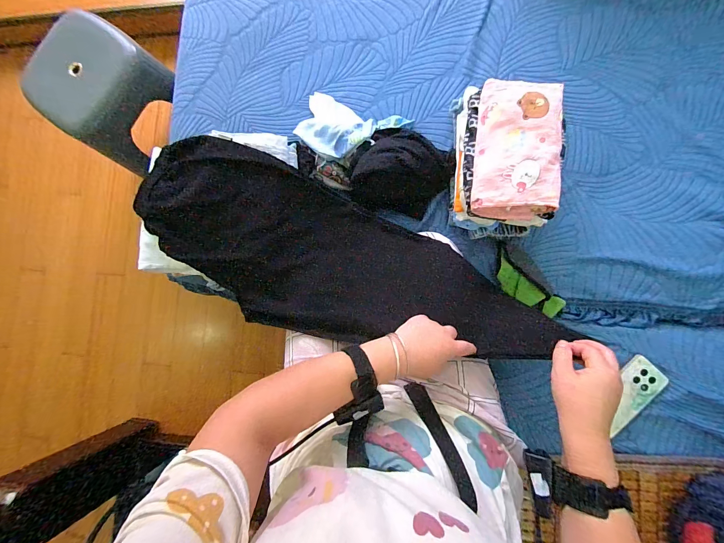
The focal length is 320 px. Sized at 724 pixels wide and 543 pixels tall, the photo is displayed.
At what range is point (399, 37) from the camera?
763 mm

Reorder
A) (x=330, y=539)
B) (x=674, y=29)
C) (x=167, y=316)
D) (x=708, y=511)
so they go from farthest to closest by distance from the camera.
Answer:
(x=167, y=316) > (x=674, y=29) > (x=708, y=511) > (x=330, y=539)

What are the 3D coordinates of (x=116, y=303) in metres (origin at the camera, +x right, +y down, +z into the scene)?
(-0.947, 0.122, 1.230)

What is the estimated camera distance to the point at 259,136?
597 mm

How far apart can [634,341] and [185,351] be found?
1.42 m

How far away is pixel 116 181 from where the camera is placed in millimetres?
1346

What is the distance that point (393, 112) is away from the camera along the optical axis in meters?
0.75

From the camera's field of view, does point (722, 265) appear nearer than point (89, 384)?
Yes

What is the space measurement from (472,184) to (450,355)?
289mm

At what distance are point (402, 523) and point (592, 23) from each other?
0.99 m

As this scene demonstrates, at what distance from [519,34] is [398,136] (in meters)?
0.39

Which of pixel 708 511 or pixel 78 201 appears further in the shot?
pixel 78 201

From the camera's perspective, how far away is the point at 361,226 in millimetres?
610

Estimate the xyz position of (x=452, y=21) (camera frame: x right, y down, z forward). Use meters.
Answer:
(0.210, -0.576, 0.741)

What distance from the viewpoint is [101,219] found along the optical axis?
4.471 ft

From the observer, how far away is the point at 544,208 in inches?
20.54

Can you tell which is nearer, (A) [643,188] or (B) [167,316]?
(A) [643,188]

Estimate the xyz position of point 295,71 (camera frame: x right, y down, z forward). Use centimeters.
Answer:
(-16.2, -49.1, 78.8)

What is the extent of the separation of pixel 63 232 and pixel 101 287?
266mm

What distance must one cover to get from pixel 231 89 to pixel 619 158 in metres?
0.91

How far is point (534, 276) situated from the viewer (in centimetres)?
65.9

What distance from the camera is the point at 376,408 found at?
446 mm

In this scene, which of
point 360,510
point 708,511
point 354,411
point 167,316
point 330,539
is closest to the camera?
point 330,539
